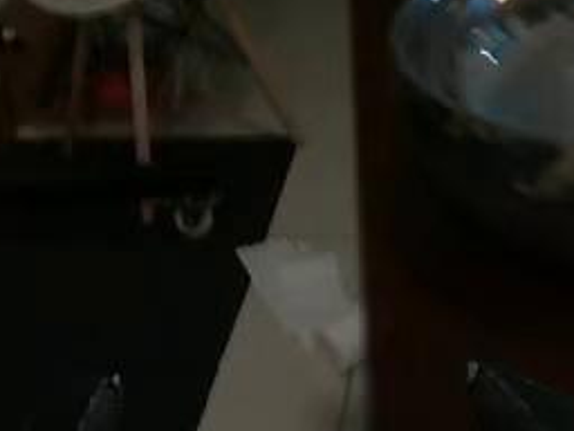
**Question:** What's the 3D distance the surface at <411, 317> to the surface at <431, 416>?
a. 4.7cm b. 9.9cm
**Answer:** a.

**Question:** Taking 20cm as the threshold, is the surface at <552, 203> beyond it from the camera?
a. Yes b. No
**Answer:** a.

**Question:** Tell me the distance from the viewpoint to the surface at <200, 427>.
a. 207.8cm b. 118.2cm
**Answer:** b.

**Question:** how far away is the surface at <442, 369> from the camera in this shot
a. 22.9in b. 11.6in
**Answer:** b.

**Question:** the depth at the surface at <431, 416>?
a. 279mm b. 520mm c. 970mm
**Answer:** a.

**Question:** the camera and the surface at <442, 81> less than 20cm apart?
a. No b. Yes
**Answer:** a.

